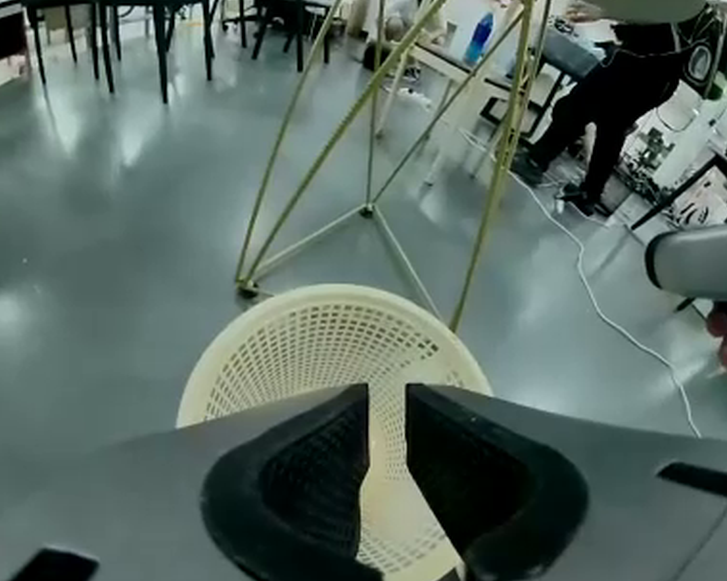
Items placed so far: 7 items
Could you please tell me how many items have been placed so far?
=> 7 items
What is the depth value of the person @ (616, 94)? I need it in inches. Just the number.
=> 36.5
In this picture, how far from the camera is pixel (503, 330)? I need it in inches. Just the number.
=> 27.9
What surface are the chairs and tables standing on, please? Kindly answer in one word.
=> Floor
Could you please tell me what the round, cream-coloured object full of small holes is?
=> A plastic basket
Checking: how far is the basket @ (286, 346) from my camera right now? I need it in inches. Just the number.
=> 12.6
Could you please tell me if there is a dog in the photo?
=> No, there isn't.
